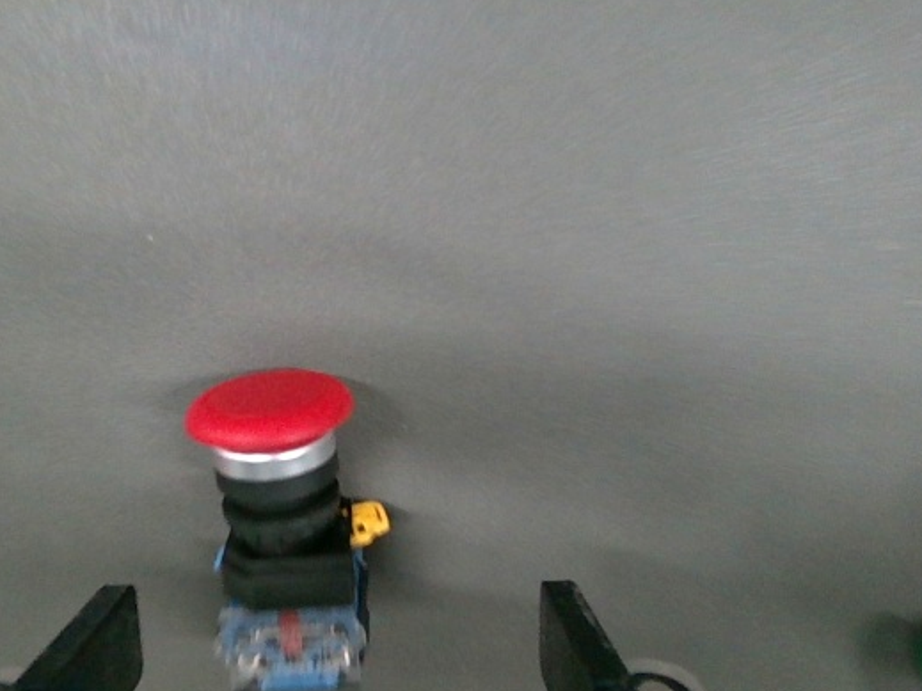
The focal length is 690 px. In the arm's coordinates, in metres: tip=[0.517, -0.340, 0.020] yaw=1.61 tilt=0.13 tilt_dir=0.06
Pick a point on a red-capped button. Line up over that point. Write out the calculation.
Red-capped button: pixel (276, 409)
Spot straight below the gripper: (342, 626)
Error right in the image ≈ -0.013 m
Error up in the image ≈ 0.055 m
Image right, in the arm's axes = (cos(yaw), sin(yaw)) = (cos(1.61), sin(1.61)) = (-0.039, 0.999)
Image up, in the arm's axes = (-sin(yaw), cos(yaw)) = (-0.999, -0.039)
Move = error right * image right + error up * image up = -0.013 * (-0.039, 0.999) + 0.055 * (-0.999, -0.039) = (-0.054, -0.015) m
Target = tip + move = (0.517, -0.340) + (-0.054, -0.015) = (0.463, -0.355) m
Distance to move = sqrt((-0.054)^2 + (-0.015)^2) = 0.056 m
Lined up before moving (within 0.02 m)? 0.056 >= 0.02, so no
